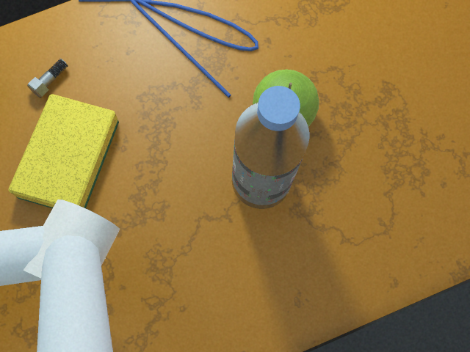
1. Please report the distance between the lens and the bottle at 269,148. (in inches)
16.3 inches
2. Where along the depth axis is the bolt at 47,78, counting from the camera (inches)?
22.5 inches
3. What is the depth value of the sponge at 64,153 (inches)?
21.0 inches
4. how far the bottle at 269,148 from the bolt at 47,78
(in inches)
11.2 inches
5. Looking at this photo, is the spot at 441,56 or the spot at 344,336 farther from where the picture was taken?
the spot at 441,56
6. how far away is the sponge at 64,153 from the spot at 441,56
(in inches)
16.6 inches
